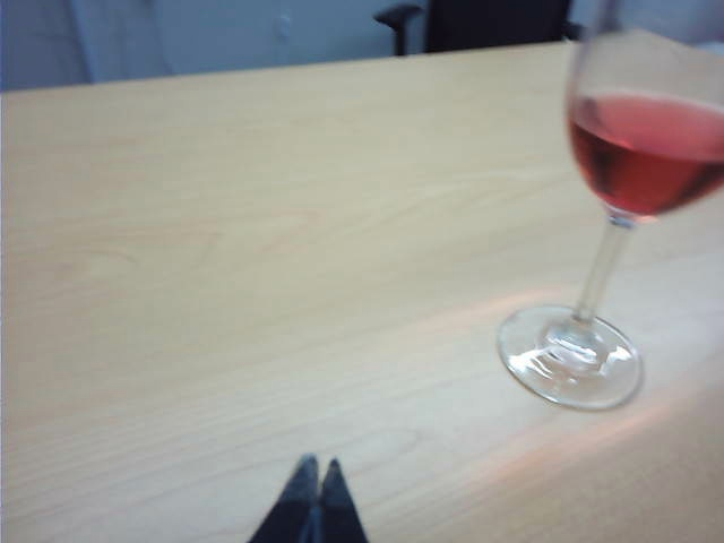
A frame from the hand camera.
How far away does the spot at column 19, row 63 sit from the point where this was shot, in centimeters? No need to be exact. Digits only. 152
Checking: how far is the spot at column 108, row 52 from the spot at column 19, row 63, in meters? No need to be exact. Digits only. 0.25
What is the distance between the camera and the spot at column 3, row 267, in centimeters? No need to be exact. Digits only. 33
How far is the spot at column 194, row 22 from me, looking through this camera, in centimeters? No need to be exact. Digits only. 162
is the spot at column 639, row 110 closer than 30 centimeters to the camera Yes.
